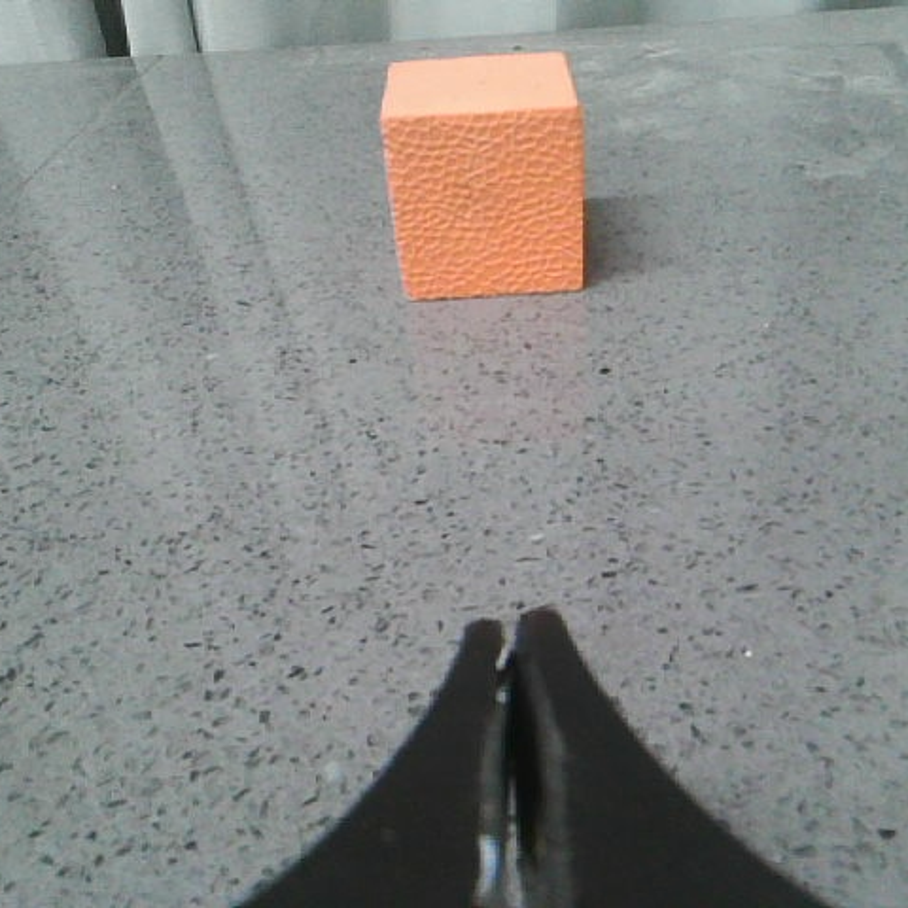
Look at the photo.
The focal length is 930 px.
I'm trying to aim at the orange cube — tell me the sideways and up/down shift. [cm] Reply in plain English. Needs 1.3 cm to the left and 4.5 cm up to point at the orange cube.
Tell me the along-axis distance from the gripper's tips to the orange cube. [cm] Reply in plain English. That'd be 19.4 cm.
